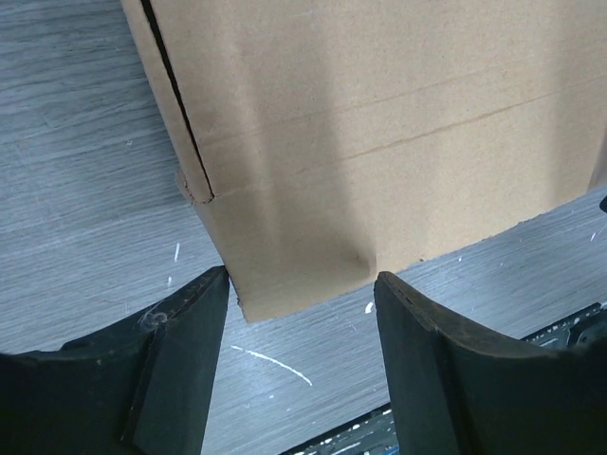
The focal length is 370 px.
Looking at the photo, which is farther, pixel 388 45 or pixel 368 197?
pixel 368 197

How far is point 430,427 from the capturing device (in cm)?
8.4

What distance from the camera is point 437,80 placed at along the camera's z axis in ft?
0.420

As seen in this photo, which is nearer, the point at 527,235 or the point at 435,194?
the point at 435,194

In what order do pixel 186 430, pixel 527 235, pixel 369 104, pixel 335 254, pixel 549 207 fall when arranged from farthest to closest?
pixel 527 235
pixel 549 207
pixel 335 254
pixel 369 104
pixel 186 430

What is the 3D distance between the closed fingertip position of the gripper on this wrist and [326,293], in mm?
15

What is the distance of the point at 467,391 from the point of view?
0.065m

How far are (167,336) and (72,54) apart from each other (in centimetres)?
11.9

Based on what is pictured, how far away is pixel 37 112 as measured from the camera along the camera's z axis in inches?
5.59

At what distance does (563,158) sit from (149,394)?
192mm

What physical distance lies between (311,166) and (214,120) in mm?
35

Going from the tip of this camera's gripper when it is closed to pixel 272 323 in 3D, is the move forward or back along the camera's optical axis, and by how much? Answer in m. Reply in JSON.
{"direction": "forward", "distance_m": 0.083}

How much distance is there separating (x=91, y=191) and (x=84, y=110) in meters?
0.035

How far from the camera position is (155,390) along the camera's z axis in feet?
0.255

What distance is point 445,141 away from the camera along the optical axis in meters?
0.141

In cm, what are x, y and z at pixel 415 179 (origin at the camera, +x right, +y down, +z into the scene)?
(4.3, -1.9, 14.4)

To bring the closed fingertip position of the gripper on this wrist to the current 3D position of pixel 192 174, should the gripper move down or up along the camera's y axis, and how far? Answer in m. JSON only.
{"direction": "up", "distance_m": 0.034}

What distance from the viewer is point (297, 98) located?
0.369 ft

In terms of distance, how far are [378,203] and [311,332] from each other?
0.134 m

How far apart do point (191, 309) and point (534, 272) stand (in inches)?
12.60

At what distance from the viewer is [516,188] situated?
16.8cm

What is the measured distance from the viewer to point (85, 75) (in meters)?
0.143

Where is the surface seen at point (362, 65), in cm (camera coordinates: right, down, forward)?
(1.8, -5.1, 11.6)

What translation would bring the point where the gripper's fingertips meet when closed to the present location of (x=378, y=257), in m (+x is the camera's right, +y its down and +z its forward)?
(0.033, -0.005, 0.005)

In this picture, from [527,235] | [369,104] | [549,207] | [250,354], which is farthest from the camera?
[527,235]

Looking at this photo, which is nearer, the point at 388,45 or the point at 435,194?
the point at 388,45

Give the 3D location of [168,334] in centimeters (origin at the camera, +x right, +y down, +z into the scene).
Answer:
(-3.1, 2.4, 8.5)
